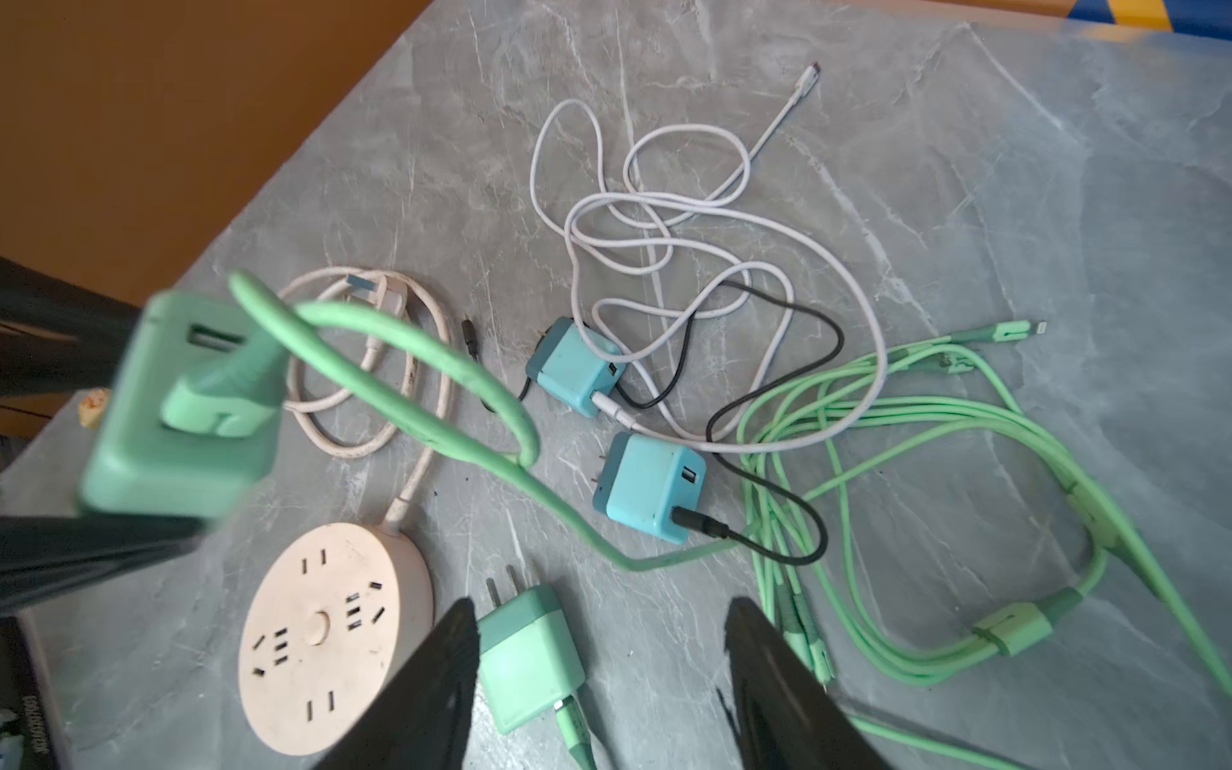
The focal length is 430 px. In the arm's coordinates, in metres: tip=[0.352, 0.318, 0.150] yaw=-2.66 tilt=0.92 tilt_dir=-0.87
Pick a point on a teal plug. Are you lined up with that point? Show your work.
Teal plug: pixel (532, 675)
Where the gripper would land if lowered straight down: (671, 597)
Offset right in the picture: about -0.061 m
Offset up in the picture: about -0.029 m
Picture right, in the arm's axes = (cos(yaw), sin(yaw)) = (cos(-2.66), sin(-2.66)) = (-0.886, -0.463)
Picture up, in the arm's axes = (-sin(yaw), cos(yaw)) = (0.463, -0.886)
Move = offset right * picture right + offset up * picture up = -0.061 * (-0.886, -0.463) + (-0.029) * (0.463, -0.886) = (0.041, 0.054) m
New position = tip + move = (0.352, 0.318) + (0.041, 0.054) = (0.393, 0.372) m
Distance to move = sqrt(0.041^2 + 0.054^2) = 0.068 m
Lined up (within 0.02 m)? 0.068 >= 0.02, so no
